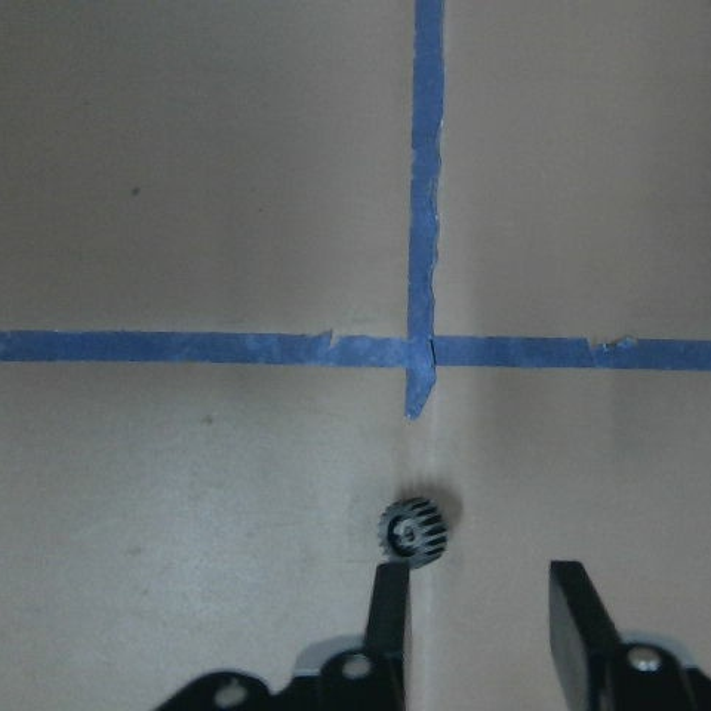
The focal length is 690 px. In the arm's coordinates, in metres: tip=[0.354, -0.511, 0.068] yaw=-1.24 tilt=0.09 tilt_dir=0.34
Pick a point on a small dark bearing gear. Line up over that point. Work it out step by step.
Small dark bearing gear: at (414, 532)
Where the gripper would land: (464, 522)
Error right in the image: about -0.017 m
Error up in the image: about -0.001 m
Image right, in the arm's axes = (cos(yaw), sin(yaw)) = (cos(-1.24), sin(-1.24)) = (0.325, -0.946)
Image up, in the arm's axes = (-sin(yaw), cos(yaw)) = (0.946, 0.325)
Move = error right * image right + error up * image up = -0.017 * (0.325, -0.946) + (-0.001) * (0.946, 0.325) = (-0.006, 0.016) m
New position = tip + move = (0.354, -0.511) + (-0.006, 0.016) = (0.348, -0.495) m
Length of the move = sqrt((-0.006)^2 + 0.016^2) = 0.017 m
Lined up already (within 0.02 m)? 0.017 < 0.02, so yes
